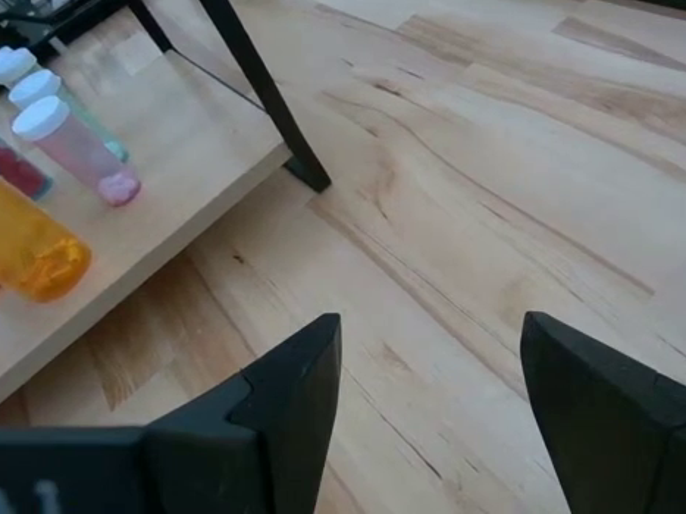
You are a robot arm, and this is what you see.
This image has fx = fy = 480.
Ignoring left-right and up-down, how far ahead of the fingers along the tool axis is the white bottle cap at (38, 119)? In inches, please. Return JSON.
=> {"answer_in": 5.8}
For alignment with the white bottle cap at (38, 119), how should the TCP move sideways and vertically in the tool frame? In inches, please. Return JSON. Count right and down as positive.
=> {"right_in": -7.2, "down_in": -1.3}
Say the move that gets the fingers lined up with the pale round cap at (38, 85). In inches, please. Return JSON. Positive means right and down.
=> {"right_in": -7.9, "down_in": -1.9}
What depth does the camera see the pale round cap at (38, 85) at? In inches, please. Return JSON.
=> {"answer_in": 10.2}
